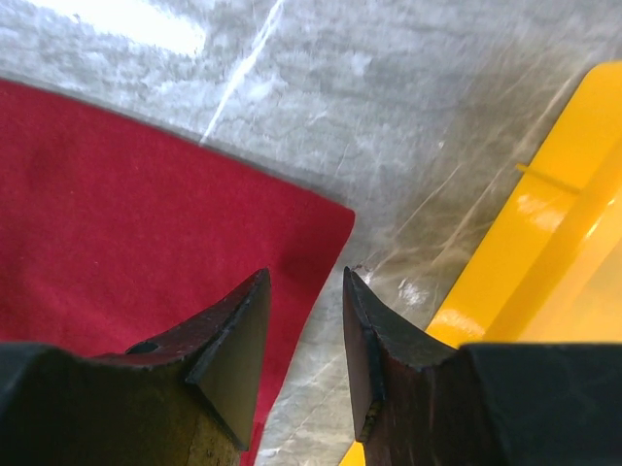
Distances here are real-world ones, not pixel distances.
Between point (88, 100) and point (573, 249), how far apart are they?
176mm

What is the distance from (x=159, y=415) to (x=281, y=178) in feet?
0.385

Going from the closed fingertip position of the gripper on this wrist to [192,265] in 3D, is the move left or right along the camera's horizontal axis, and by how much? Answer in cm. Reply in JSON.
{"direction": "left", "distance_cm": 4.9}

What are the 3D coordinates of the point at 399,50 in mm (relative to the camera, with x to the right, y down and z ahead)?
(31, -69, 145)

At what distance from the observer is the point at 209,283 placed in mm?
169

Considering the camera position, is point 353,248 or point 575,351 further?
point 353,248

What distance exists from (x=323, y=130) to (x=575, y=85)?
10.6cm

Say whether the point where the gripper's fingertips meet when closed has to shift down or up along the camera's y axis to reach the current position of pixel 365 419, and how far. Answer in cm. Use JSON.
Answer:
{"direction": "down", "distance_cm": 2.2}

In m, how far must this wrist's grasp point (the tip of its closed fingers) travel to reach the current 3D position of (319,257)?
0.025

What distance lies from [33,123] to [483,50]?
17.3 cm

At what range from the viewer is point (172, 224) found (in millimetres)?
156

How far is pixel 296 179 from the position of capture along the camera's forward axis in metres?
0.162

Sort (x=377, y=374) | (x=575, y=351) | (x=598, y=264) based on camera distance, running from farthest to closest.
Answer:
(x=598, y=264)
(x=377, y=374)
(x=575, y=351)

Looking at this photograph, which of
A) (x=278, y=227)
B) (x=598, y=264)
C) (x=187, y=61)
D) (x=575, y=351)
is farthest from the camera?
(x=278, y=227)

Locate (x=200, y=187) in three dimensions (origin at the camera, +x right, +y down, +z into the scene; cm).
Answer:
(-4.7, -1.7, 15.3)

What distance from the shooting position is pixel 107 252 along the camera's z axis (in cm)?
15.9

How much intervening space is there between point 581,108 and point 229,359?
0.154 meters

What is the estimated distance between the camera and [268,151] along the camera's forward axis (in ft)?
0.515

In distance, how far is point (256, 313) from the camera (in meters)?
0.121

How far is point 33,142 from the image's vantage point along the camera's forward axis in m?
0.142

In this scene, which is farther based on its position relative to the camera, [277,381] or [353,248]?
[277,381]

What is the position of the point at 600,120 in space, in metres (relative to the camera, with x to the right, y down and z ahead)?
(0.098, -0.038, 0.131)

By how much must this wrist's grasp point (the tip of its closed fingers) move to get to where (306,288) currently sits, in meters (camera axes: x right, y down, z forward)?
(0.000, 0.009, 0.029)

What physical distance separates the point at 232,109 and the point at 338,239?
0.229 feet

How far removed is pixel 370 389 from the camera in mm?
72

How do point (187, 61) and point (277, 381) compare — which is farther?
point (277, 381)

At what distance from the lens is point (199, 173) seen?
0.152 meters
